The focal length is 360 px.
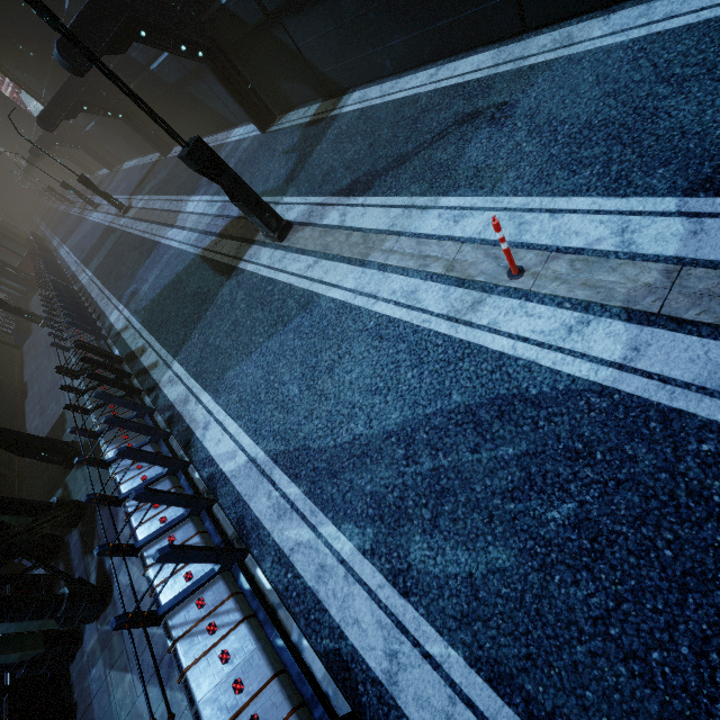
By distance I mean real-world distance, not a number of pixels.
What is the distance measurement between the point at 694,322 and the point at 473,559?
3.00 m

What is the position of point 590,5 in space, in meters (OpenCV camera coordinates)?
(3.66, -5.64, 5.72)

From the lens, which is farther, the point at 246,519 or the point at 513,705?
the point at 246,519

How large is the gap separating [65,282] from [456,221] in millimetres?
22703

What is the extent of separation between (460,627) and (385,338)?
3.46m

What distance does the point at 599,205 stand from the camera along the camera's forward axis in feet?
14.1

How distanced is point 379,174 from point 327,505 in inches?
247

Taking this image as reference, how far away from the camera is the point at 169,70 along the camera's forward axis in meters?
13.7

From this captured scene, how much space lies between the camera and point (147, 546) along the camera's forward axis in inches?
205

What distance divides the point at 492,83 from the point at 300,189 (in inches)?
185

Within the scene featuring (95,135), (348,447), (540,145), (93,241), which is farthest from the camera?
(95,135)

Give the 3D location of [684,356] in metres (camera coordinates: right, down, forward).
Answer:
(2.89, -0.04, 3.20)

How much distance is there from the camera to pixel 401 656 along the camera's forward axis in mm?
3438

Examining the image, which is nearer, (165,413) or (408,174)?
(408,174)

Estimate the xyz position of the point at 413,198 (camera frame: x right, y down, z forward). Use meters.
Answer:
(0.94, -2.84, 6.34)

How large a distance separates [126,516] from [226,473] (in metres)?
1.64

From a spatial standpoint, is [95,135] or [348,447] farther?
[95,135]

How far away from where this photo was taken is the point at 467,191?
565cm

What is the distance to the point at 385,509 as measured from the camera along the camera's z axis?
4160mm

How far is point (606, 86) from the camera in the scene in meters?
5.00

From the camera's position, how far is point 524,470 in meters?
3.52

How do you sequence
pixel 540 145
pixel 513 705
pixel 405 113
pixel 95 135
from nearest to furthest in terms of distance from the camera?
pixel 513 705, pixel 540 145, pixel 405 113, pixel 95 135

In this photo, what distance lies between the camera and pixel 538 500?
3.36m
